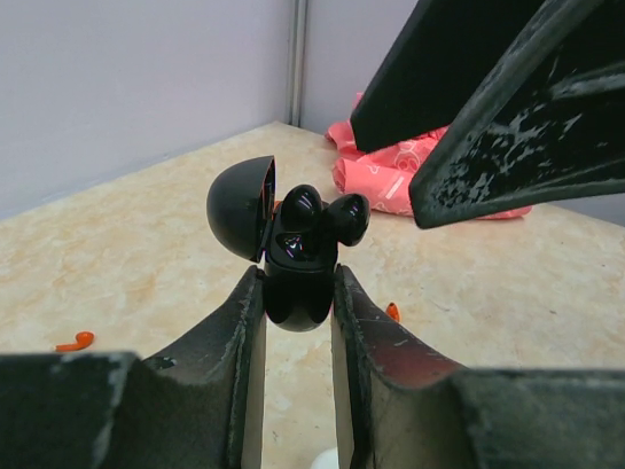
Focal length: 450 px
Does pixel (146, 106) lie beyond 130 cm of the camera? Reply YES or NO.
NO
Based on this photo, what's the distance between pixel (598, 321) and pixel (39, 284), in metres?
0.601 m
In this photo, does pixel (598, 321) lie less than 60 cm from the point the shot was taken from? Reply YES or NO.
YES
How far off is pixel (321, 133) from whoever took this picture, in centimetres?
100.0 cm
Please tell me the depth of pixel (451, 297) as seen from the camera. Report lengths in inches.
19.9 in
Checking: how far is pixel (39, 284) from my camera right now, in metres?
0.469 m
